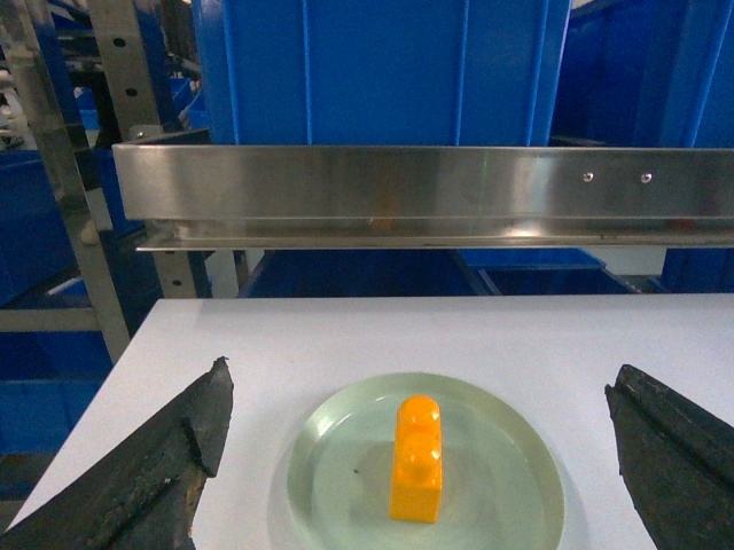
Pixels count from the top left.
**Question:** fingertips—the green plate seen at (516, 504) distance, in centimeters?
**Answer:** 25.4

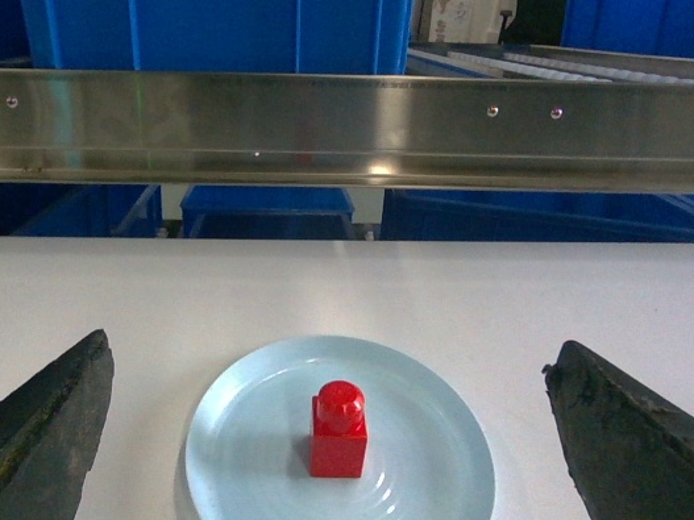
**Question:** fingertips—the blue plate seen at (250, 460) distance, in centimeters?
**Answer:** 25.2

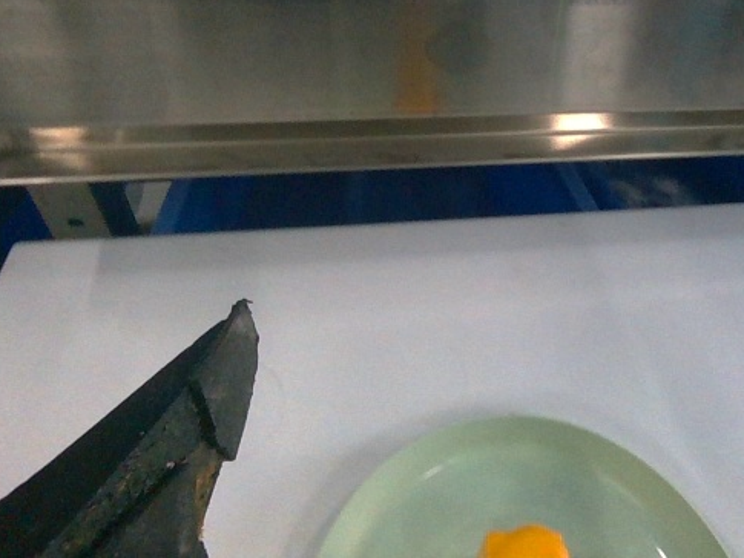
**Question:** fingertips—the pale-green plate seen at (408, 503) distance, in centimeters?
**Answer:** 21.3

